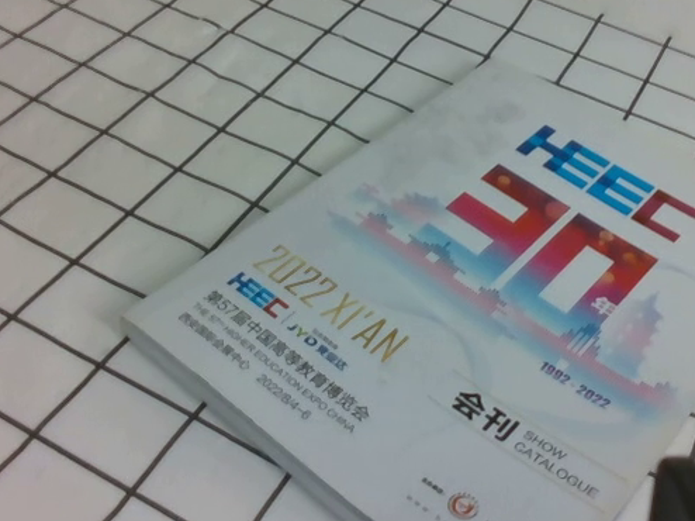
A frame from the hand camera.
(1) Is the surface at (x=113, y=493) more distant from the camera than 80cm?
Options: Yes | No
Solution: No
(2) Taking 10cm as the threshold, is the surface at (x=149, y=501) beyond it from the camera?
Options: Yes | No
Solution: Yes
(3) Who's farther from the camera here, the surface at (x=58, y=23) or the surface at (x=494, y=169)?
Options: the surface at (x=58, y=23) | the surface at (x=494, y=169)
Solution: the surface at (x=58, y=23)
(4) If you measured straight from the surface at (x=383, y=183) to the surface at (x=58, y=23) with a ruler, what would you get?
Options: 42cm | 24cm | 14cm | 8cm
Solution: 24cm
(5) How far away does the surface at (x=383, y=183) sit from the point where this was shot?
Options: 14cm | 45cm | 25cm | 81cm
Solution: 45cm
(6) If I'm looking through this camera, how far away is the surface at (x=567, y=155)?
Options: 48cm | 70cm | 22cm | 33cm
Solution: 48cm
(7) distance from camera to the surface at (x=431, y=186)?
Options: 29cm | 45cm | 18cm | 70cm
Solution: 45cm
